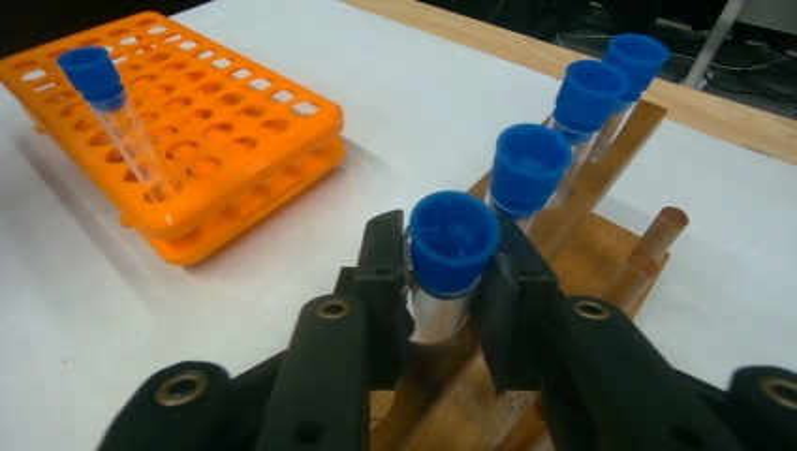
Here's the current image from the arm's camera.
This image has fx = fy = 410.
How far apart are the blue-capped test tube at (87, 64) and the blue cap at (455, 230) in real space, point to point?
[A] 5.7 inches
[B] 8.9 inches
[A] 5.7 inches

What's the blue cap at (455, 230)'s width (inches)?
0.7 inches

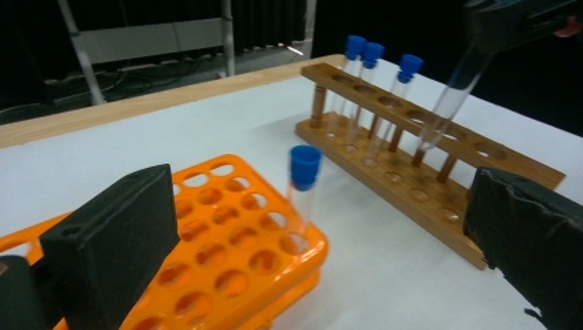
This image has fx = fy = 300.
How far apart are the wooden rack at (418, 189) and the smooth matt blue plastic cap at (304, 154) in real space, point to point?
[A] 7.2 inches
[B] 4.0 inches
[A] 7.2 inches

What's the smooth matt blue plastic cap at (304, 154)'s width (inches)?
0.5 inches

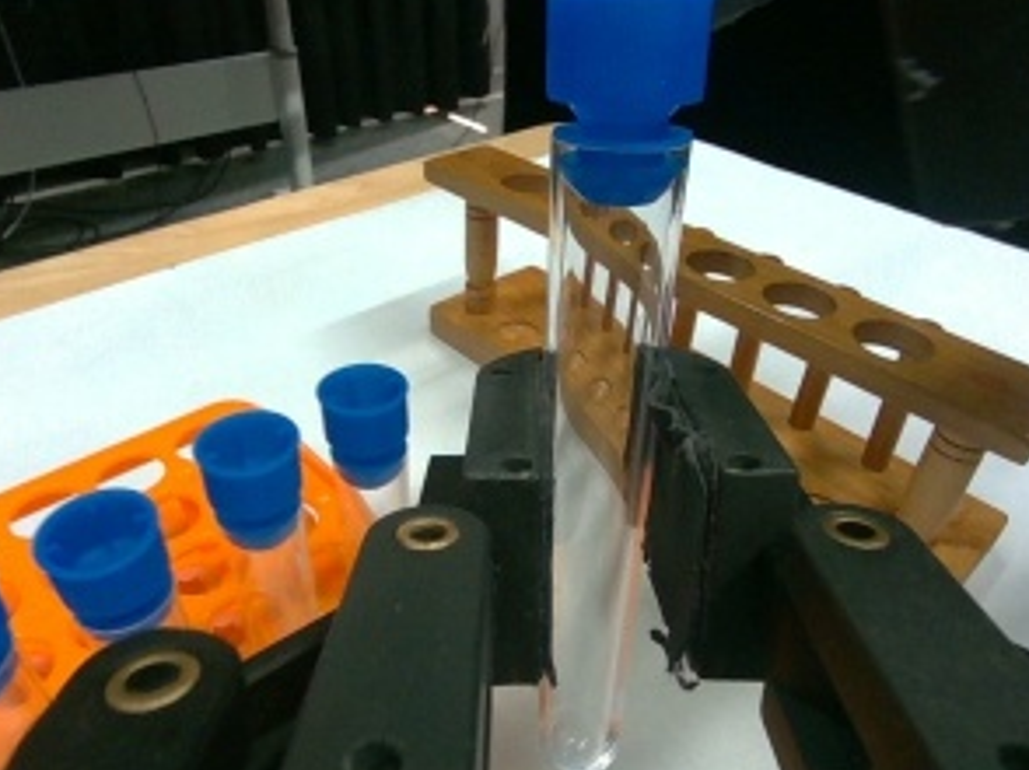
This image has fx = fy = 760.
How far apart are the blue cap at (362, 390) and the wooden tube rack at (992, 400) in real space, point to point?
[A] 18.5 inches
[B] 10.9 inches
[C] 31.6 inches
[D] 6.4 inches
[D] 6.4 inches

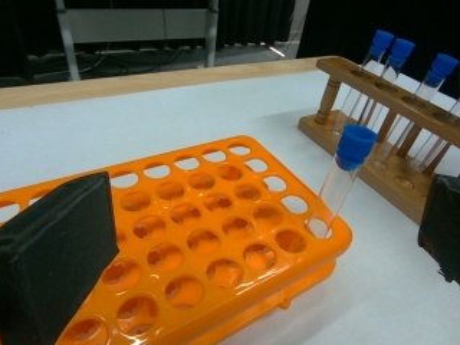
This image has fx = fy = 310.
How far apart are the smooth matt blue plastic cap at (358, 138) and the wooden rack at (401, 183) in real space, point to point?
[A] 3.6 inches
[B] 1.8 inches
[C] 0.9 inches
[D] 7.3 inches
[D] 7.3 inches

